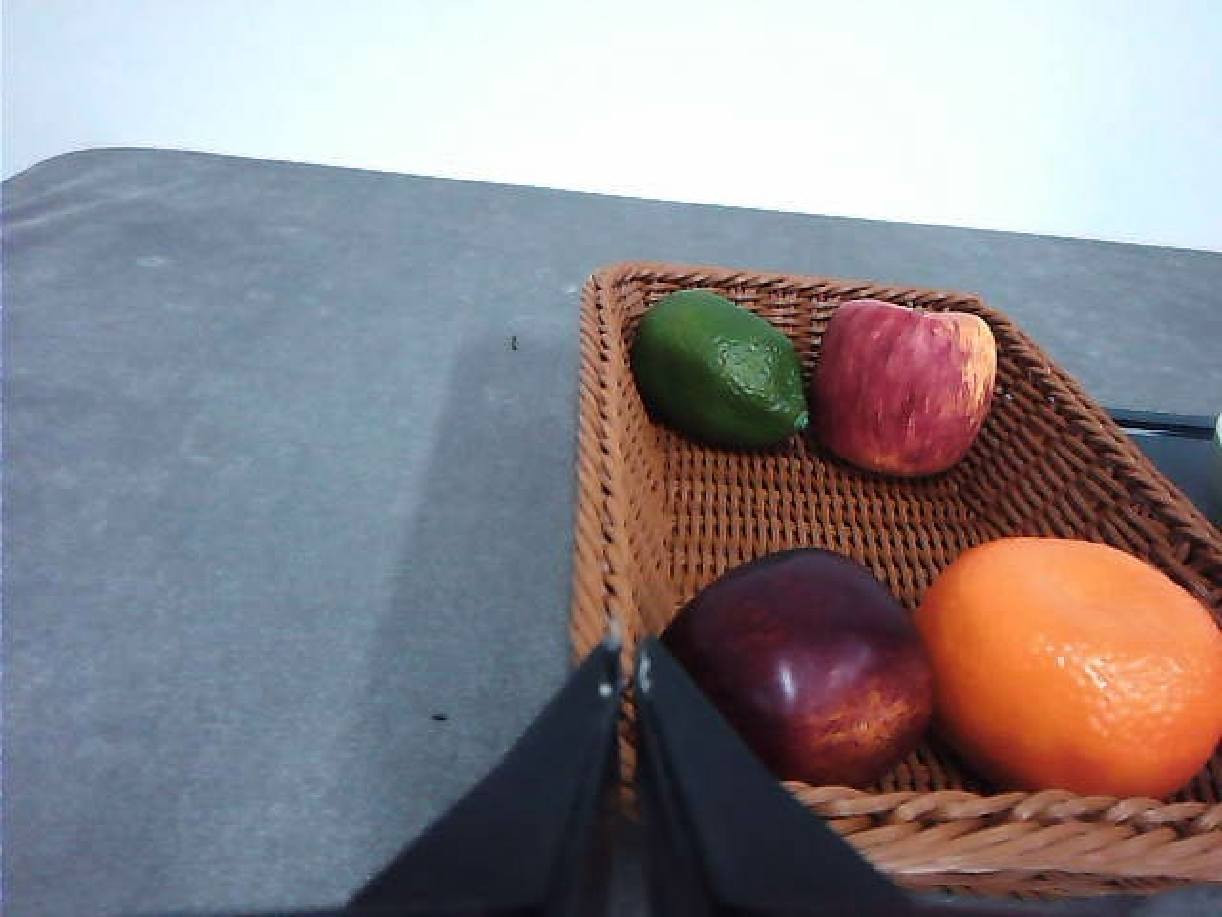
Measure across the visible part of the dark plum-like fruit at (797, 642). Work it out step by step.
Actual size ≈ 5.8 cm
Edges: (736, 569), (897, 761)
Size in pixels = √((897 − 736)² + (761 − 569)²) = 251 px
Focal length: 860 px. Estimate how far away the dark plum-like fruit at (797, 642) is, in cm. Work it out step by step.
Distance from the camera = focal length × actual size ÷ size in pixels = 860 × 5.8 ÷ 251 = 19.9 cm
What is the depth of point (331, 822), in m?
0.23
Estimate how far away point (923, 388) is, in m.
0.33
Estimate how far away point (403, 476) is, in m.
0.35
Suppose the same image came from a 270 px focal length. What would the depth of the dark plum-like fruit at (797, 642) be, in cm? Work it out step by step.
Distance from the camera = focal length × actual size ÷ size in pixels = 270 × 5.8 ÷ 251 = 6.2 cm
